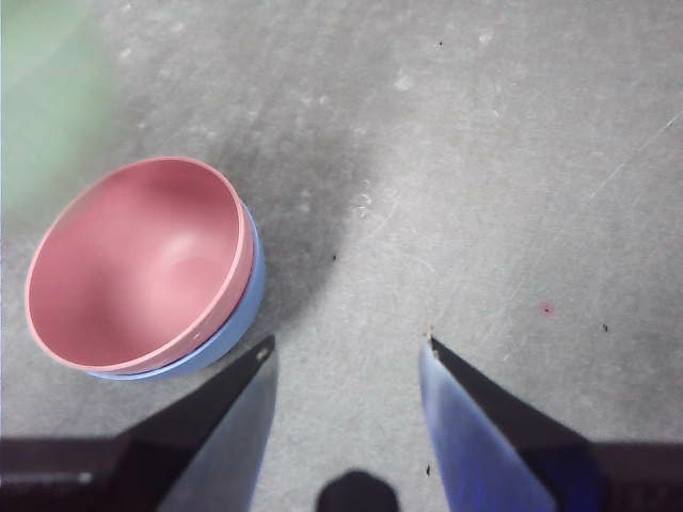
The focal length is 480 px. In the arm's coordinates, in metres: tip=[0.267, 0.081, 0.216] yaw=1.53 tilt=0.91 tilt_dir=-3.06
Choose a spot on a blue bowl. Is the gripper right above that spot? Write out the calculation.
Blue bowl: at (236, 325)
Going straight down, the gripper lands at: (393, 454)
Gap right in the image ≈ -0.093 m
Gap up in the image ≈ 0.067 m
Image right, in the arm's axes = (cos(yaw), sin(yaw)) = (cos(1.53), sin(1.53)) = (0.041, 0.999)
Image up, in the arm's axes = (-sin(yaw), cos(yaw)) = (-0.999, 0.041)
Move = gap right × image right + gap up × image up = -0.093 × (0.041, 0.999) + 0.067 × (-0.999, 0.041) = (-0.071, -0.090) m
Goal = tip + move = (0.267, 0.081) + (-0.071, -0.090) = (0.196, -0.009) m
Length of the move = √((-0.071)² + (-0.090)²) = 0.115 m
Lined up (within 0.02 m)? 0.115 ≥ 0.02, so no
